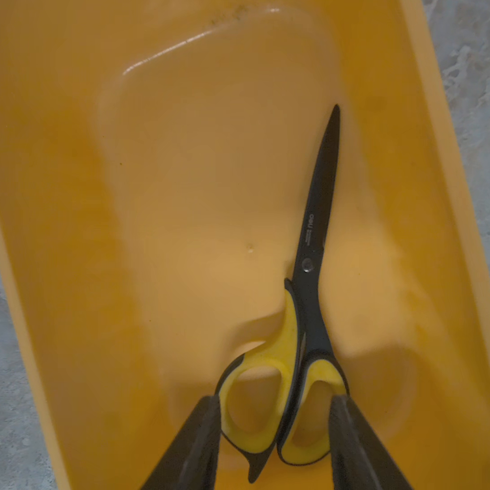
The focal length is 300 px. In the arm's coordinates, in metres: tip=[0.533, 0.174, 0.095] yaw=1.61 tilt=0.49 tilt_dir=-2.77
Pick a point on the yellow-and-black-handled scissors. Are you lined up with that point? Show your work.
Yellow-and-black-handled scissors: at (300, 354)
Going straight down, the gripper lands at: (297, 340)
Offset right in the picture ≈ 0.002 m
Offset up in the picture ≈ -0.007 m
Picture right, in the arm's axes = (cos(yaw), sin(yaw)) = (cos(1.61), sin(1.61)) = (-0.039, 0.999)
Picture up, in the arm's axes = (-sin(yaw), cos(yaw)) = (-0.999, -0.039)
Move = offset right · picture right + offset up · picture up = 0.002 · (-0.039, 0.999) + (-0.007) · (-0.999, -0.039) = (0.007, 0.002) m
Target = tip + move = (0.533, 0.174) + (0.007, 0.002) = (0.540, 0.176) m
Length of the move = √(0.007² + 0.002²) = 0.007 m
Lined up (within 0.02 m)? 0.007 < 0.02, so yes
